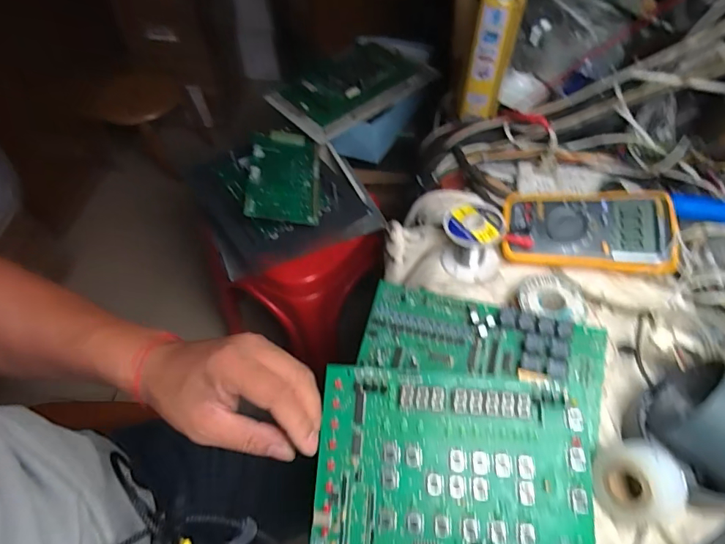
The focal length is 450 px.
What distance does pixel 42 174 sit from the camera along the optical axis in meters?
1.295

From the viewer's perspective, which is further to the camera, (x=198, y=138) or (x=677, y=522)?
(x=198, y=138)

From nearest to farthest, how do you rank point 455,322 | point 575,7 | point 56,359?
point 56,359, point 455,322, point 575,7

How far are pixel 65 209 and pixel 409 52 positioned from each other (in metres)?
1.120

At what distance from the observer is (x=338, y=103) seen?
869 mm

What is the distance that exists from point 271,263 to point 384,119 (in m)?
0.353

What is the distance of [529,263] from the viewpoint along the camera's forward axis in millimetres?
520

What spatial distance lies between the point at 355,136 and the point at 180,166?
0.990 meters

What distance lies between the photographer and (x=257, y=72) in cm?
170.8

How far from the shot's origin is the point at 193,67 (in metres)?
1.506

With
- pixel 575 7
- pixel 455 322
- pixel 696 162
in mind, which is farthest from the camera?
pixel 575 7

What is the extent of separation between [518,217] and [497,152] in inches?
5.81

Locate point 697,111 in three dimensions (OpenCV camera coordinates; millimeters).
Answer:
(487, -233, 651)

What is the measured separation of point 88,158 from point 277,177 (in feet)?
3.214

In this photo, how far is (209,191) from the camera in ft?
2.730

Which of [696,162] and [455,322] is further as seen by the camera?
[696,162]

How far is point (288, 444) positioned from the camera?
0.995ft

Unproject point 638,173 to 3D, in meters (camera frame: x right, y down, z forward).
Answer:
(0.361, -0.128, 0.584)

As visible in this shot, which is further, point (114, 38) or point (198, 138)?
point (198, 138)

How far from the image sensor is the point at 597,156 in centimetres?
60.2

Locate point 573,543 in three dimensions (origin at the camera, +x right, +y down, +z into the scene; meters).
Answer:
(0.160, 0.205, 0.339)

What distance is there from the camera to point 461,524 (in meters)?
0.351

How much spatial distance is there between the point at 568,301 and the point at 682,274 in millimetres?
128
